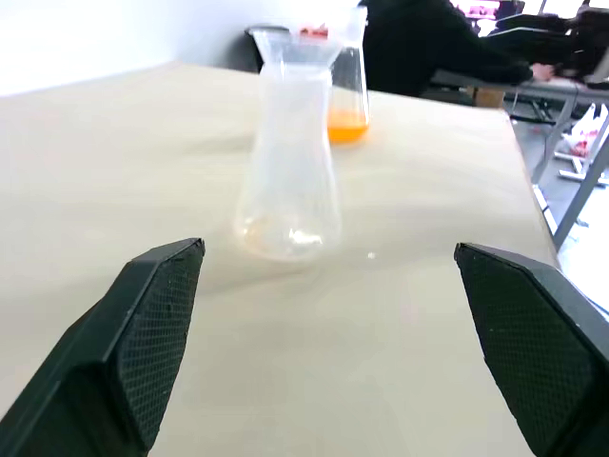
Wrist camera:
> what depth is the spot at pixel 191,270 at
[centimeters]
9.3
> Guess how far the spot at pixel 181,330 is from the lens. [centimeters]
8.4
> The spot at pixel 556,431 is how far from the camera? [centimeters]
6.3
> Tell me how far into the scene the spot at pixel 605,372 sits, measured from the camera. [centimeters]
5.5
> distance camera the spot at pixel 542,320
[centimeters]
6.7
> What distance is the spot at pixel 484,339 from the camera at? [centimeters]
8.7
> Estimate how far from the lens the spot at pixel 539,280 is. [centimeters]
7.1
